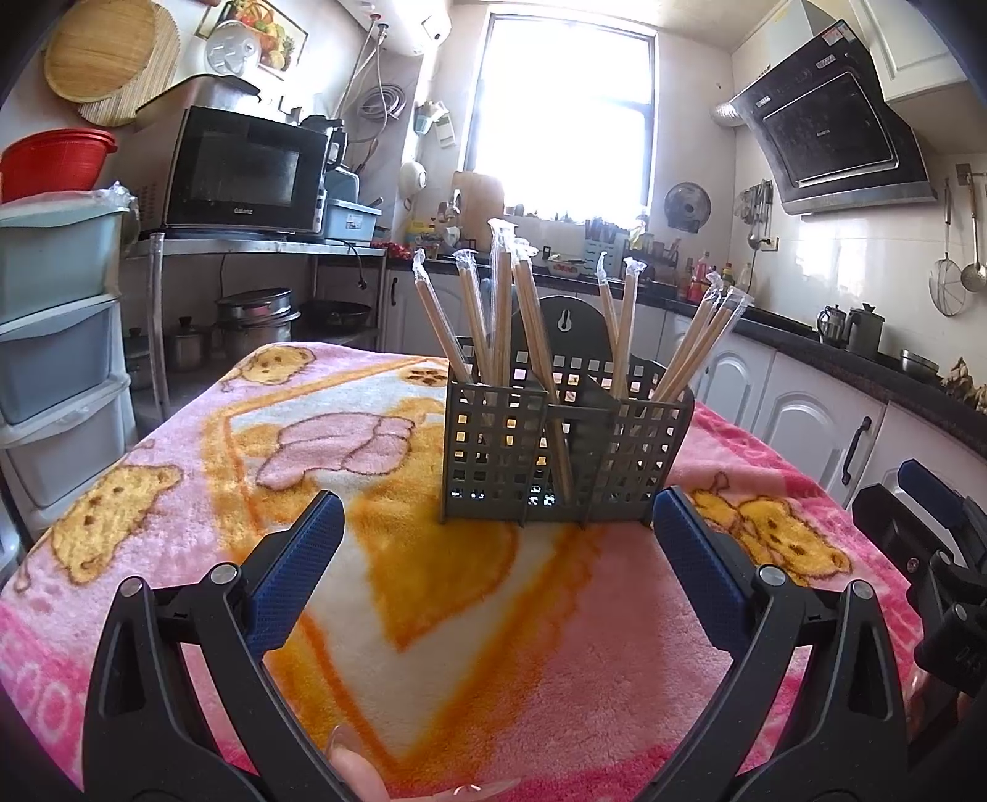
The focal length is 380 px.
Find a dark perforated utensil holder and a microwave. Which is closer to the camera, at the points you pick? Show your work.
Dark perforated utensil holder: pixel (622, 443), depth ≈ 25.6 cm
Microwave: pixel (217, 171), depth ≈ 51.6 cm
Comparison: 25.6 < 51.6
Answer: dark perforated utensil holder
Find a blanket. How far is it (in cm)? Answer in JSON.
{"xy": [549, 658], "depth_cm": 16.0}
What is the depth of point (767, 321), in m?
1.009
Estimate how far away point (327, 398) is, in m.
0.443
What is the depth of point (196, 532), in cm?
19.0
